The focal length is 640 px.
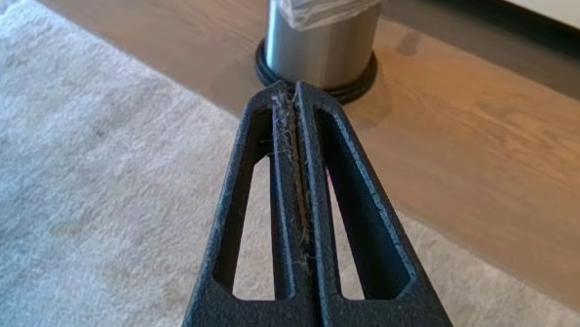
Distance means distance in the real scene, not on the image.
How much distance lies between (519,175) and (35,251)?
78.5 cm

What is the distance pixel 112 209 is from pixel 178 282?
6.69 inches

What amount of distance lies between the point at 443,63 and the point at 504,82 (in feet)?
0.389

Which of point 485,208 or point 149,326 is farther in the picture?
point 485,208

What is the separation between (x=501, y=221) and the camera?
3.384 feet

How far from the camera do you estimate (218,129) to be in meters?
1.112

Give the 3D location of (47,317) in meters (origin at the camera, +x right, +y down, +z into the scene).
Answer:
(-0.336, 0.213, 0.859)

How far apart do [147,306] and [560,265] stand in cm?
61.0

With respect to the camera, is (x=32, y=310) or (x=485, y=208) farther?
(x=485, y=208)

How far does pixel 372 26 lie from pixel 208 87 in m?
0.321

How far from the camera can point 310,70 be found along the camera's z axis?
1.125 meters

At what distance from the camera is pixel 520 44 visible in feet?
4.330

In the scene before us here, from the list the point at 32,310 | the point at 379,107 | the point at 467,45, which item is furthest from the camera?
the point at 467,45

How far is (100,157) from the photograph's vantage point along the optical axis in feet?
3.437

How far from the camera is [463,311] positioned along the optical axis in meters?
0.876

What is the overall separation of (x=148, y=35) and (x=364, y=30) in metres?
0.458

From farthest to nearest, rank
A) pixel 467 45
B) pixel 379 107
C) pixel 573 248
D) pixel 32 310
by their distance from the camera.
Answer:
pixel 467 45 → pixel 379 107 → pixel 573 248 → pixel 32 310

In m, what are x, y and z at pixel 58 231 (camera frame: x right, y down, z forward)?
(-0.353, 0.105, 0.946)

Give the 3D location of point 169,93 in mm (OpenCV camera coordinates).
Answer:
(-225, -128, 1158)

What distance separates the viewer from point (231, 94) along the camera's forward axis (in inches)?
46.37

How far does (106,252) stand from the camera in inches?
36.66

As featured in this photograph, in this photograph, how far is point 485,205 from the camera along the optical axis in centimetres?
105.0

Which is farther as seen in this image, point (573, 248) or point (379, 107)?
point (379, 107)
